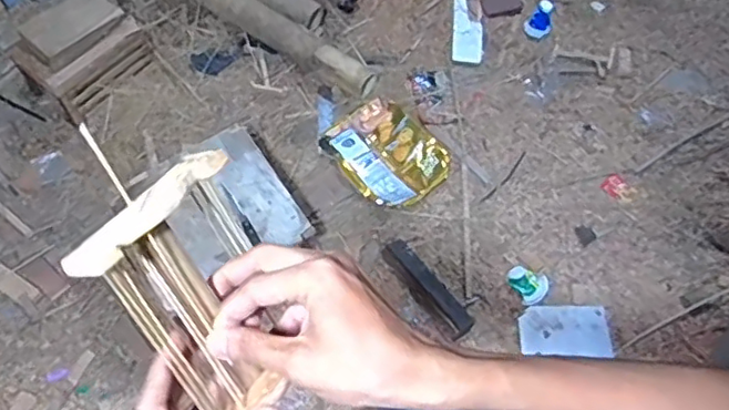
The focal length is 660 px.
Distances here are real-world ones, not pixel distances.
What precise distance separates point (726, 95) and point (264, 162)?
3.656 ft

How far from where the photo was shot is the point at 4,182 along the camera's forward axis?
4.852 ft

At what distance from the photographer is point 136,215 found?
1.105 ft

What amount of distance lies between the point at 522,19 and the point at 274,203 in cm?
85.8

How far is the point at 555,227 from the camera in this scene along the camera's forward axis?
1.422 meters

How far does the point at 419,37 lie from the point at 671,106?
629 mm

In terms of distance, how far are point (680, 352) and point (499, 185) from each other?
49.5 cm

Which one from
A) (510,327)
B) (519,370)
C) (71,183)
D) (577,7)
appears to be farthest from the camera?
(577,7)

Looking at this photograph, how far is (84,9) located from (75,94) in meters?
0.186

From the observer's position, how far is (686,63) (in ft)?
5.416

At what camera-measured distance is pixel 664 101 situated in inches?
62.45

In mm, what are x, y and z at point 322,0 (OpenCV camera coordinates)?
(-102, -502, 1625)

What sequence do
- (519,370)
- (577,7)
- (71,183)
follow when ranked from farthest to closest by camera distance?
(577,7) > (71,183) > (519,370)

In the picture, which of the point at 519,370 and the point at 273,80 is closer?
the point at 519,370

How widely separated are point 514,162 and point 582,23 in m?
0.452

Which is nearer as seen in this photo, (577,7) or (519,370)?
(519,370)

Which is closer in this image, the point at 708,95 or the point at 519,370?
the point at 519,370

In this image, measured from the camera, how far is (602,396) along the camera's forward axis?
14.41 inches

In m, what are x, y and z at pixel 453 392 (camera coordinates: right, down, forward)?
(0.047, 0.099, 0.347)

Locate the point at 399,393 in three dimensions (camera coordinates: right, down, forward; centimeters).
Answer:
(1.8, 9.7, 34.1)

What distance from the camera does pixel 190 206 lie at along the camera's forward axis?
4.030 feet

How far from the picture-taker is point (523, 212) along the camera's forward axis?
1.448 meters

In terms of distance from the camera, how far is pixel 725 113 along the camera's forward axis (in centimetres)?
155.8
